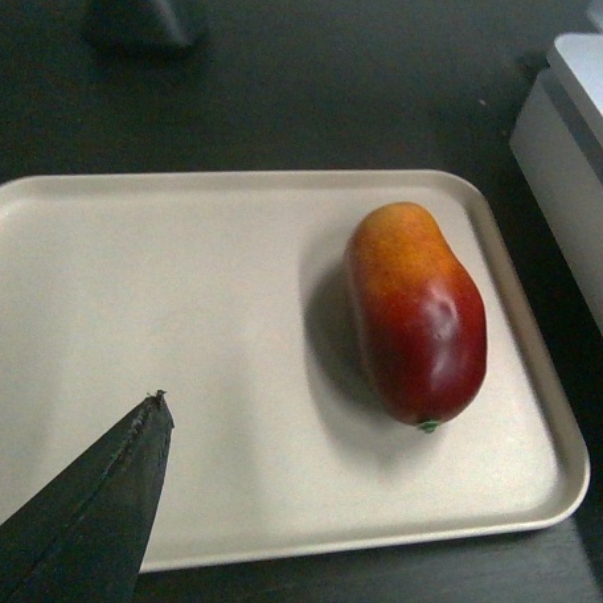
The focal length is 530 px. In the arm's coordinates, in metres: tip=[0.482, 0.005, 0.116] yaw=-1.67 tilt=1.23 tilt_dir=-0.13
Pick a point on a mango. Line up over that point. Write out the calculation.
Mango: at (414, 314)
Going straight down, the gripper lands at: (333, 583)
Gap right in the image ~ 0.030 m
Gap up in the image ~ 0.088 m
Image right, in the arm's axes = (cos(yaw), sin(yaw)) = (cos(-1.67), sin(-1.67)) = (-0.099, -0.995)
Image up, in the arm's axes = (-sin(yaw), cos(yaw)) = (0.995, -0.099)
Move = gap right * image right + gap up * image up = 0.030 * (-0.099, -0.995) + 0.088 * (0.995, -0.099) = (0.085, -0.039) m
New position = tip + move = (0.482, 0.005) + (0.085, -0.039) = (0.567, -0.034) m
Length of the move = sqrt(0.085**2 + (-0.039)**2) = 0.094 m
Lined up already (within 0.02 m)? 0.094 >= 0.02, so no
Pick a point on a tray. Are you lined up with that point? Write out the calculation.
Tray: at (101, 300)
Going straight down, the gripper lands at: (333, 583)
Gap right in the image ~ -0.122 m
Gap up in the image ~ 0.131 m
Image right, in the arm's axes = (cos(yaw), sin(yaw)) = (cos(-1.67), sin(-1.67)) = (-0.099, -0.995)
Image up, in the arm's axes = (-sin(yaw), cos(yaw)) = (0.995, -0.099)
Move = gap right * image right + gap up * image up = -0.122 * (-0.099, -0.995) + 0.131 * (0.995, -0.099) = (0.142, 0.108) m
New position = tip + move = (0.482, 0.005) + (0.142, 0.108) = (0.624, 0.113) m
Length of the move = sqrt(0.142**2 + 0.108**2) = 0.178 m
Lined up (within 0.02 m)? 0.178 >= 0.02, so no
